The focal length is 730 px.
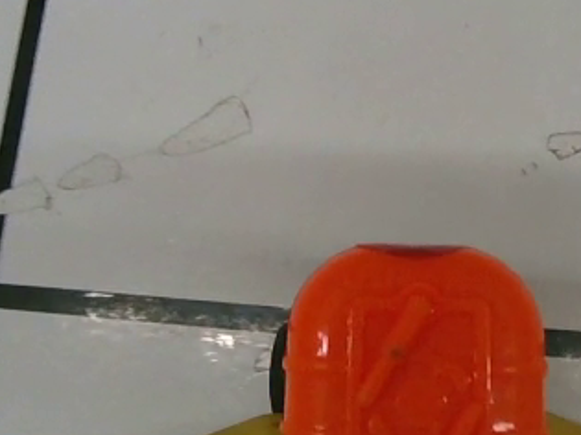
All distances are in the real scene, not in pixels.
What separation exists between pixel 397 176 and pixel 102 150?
1.94 inches

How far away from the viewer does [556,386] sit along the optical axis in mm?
102

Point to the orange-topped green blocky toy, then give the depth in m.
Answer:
(412, 406), 0.067 m

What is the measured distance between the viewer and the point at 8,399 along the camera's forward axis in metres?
0.121

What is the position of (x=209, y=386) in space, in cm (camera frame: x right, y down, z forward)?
(-1.2, 2.5, 11.4)

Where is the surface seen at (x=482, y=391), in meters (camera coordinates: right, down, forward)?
(0.018, 0.016, 0.066)

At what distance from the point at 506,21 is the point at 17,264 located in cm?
8.8

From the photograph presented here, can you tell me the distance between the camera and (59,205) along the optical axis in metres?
0.125

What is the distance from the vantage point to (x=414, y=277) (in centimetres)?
7.0

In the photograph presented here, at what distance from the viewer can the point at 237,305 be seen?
11.5 cm

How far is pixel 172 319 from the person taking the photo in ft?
0.384

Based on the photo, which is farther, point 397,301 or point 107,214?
point 107,214

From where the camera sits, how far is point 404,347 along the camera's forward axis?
0.068m

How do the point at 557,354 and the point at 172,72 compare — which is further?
the point at 172,72

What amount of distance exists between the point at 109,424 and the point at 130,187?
0.037 meters

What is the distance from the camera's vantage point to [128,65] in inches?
4.98
